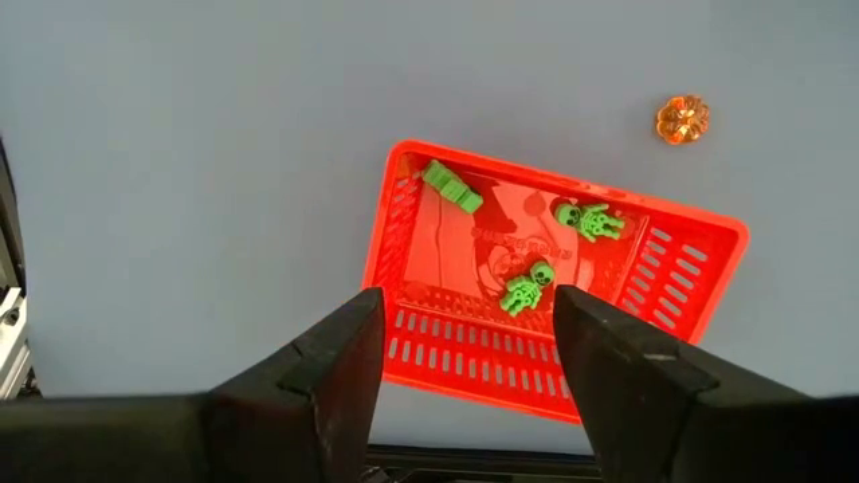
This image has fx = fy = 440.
Prompt: How far across, left or right, is the red tray located at (470, 353) from the jaws? (Unit: inches)
Response: 0.4 inches to the right.

Prompt: Robot, how far forward along the tool axis is the red tray located at (470, 353) from your fingertips? (Unit: inches)
Response: Around 3.8 inches.

